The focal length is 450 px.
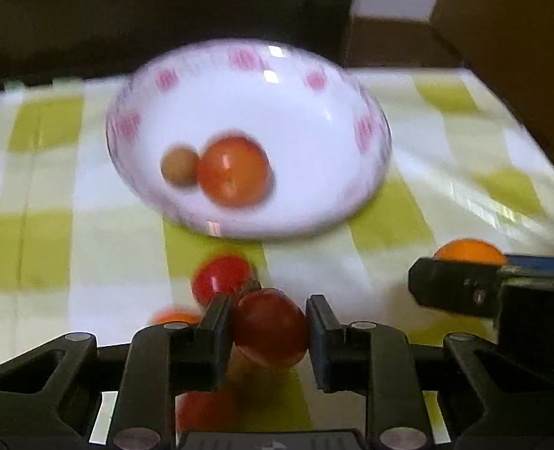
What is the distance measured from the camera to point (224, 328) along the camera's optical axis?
12.4 cm

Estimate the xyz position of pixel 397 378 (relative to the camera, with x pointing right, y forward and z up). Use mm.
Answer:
(23, 81, -29)

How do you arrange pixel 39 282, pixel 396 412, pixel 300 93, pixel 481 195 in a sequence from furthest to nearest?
pixel 300 93, pixel 481 195, pixel 39 282, pixel 396 412

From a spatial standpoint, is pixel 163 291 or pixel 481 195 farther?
pixel 481 195

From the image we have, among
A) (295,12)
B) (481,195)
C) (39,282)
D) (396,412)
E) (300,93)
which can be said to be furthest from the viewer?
(295,12)

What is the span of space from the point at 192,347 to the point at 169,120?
234 millimetres

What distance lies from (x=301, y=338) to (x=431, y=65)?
3.211ft

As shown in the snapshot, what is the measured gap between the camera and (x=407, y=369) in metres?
0.08

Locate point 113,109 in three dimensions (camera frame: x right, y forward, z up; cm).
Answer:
(-10.8, 27.7, 7.5)

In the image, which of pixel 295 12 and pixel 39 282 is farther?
pixel 295 12

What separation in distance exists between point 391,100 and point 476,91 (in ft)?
0.34

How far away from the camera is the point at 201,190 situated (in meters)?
0.27

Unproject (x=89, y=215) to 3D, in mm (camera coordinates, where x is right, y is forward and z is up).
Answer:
(-117, 265, 5)

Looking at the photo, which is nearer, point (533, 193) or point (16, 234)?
point (16, 234)

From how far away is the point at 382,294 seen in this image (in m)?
0.26

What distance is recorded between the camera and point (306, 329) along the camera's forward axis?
5.77 inches

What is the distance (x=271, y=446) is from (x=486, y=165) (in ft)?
1.08

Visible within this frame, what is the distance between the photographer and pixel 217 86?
33.6cm

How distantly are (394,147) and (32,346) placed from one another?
280 millimetres

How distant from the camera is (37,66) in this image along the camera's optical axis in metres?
0.34

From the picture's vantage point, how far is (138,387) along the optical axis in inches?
3.00

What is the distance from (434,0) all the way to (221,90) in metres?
0.80

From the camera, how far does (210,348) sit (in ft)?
0.36
